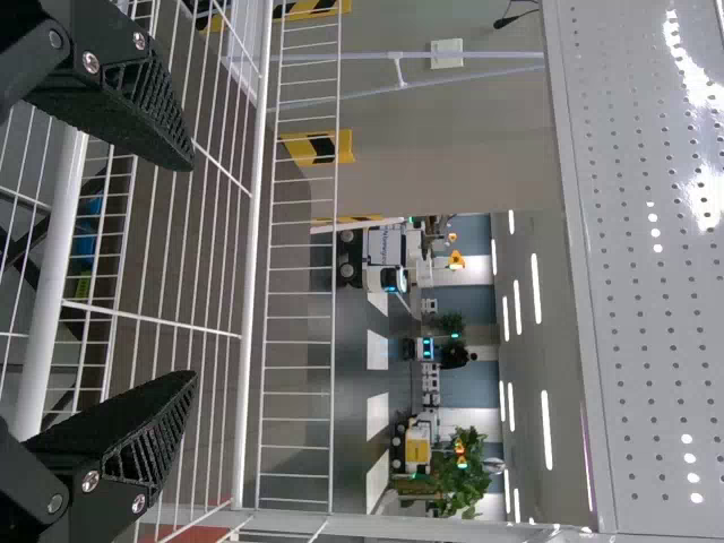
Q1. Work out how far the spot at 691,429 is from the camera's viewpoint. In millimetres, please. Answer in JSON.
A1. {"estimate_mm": 396}

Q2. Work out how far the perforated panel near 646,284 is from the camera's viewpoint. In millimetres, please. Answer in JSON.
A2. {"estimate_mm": 430}

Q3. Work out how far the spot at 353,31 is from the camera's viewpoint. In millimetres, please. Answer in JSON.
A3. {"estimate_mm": 1777}

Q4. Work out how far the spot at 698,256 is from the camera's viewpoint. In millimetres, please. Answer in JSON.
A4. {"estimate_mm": 429}

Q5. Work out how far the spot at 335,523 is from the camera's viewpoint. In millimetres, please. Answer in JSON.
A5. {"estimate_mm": 425}

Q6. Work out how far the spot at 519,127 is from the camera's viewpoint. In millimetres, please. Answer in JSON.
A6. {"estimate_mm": 1543}

